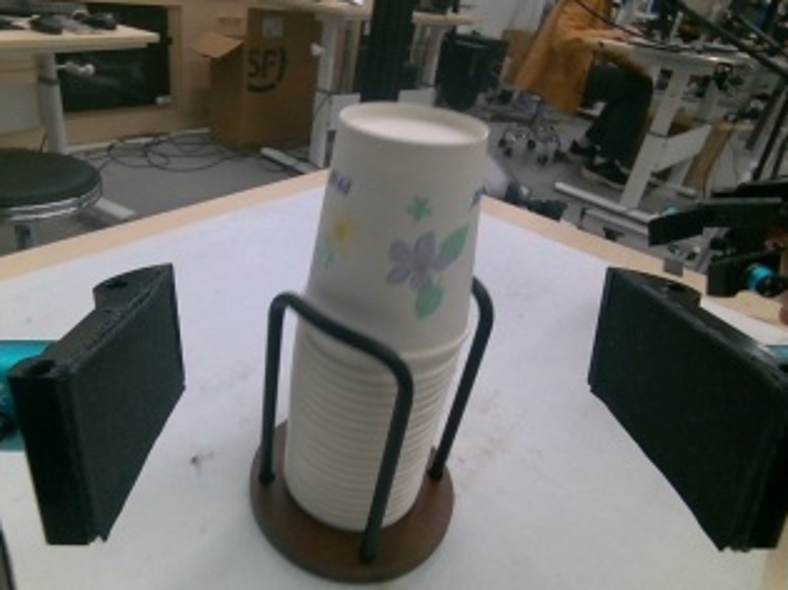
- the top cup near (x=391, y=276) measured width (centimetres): 5.5
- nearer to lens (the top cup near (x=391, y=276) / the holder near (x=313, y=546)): top cup
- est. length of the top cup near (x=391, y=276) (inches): 3.4
